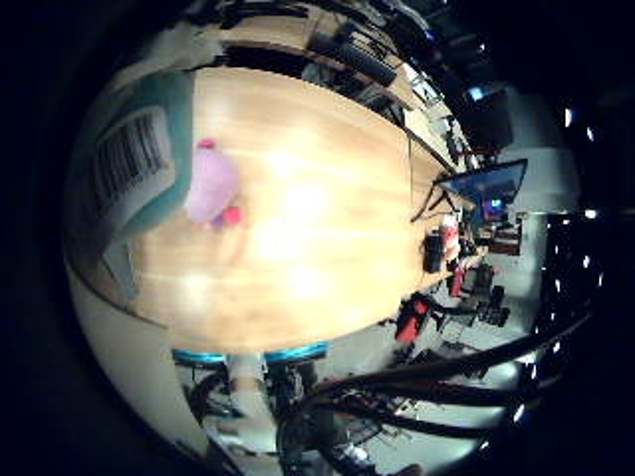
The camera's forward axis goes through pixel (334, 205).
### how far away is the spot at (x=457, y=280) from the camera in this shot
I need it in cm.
156.2 centimeters.

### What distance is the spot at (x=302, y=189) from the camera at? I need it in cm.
33.7 centimeters.

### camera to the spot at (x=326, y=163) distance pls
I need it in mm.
365 millimeters.

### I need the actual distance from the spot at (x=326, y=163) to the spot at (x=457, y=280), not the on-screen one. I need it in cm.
239.0 centimeters.

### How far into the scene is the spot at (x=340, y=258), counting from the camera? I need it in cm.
38.3 centimeters.

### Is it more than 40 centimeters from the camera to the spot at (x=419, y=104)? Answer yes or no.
Yes.

